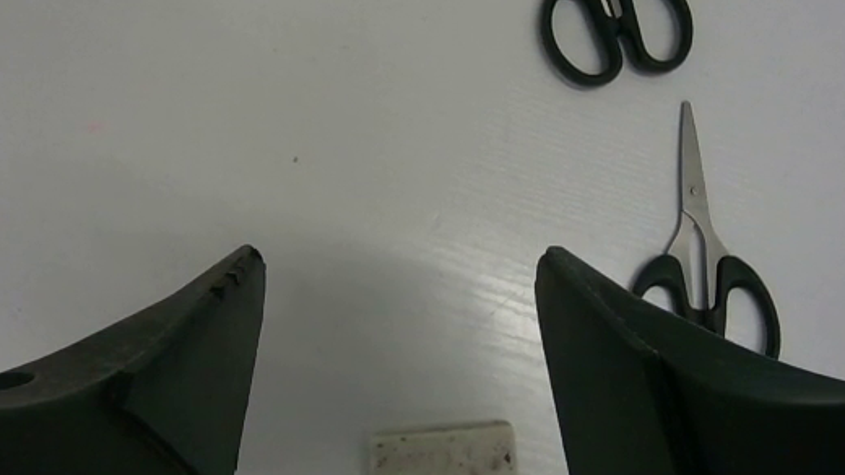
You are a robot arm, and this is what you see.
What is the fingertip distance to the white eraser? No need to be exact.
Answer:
5 in
